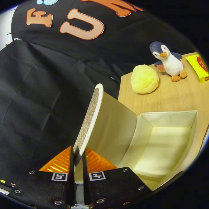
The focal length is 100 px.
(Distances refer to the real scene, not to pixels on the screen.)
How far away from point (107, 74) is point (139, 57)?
0.404 m

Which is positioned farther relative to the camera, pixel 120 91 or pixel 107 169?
pixel 120 91

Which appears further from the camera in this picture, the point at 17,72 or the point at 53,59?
the point at 53,59

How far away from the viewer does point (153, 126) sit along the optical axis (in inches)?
13.60

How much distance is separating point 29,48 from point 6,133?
3.422 ft

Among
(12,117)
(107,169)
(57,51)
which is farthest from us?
(57,51)

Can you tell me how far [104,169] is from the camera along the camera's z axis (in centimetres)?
7.7

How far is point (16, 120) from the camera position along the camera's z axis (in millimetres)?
517

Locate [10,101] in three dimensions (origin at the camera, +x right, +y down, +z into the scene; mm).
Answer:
(-766, -42, 507)

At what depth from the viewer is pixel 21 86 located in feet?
1.906

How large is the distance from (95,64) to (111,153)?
878mm

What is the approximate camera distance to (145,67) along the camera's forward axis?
43.5 cm

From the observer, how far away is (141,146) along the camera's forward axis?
0.290 meters

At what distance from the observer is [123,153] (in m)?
0.230

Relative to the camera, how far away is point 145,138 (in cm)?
30.5

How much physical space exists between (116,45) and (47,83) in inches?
27.94

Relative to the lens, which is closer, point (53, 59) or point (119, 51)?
point (119, 51)

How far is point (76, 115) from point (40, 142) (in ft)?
1.435

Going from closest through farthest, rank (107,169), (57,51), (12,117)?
(107,169), (12,117), (57,51)

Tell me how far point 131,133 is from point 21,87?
2.925 ft

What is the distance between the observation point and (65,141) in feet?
2.476

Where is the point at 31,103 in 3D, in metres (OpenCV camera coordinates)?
(-0.598, -0.016, 0.628)

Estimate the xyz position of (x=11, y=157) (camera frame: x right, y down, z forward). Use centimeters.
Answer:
(-76.4, 56.0, 39.2)
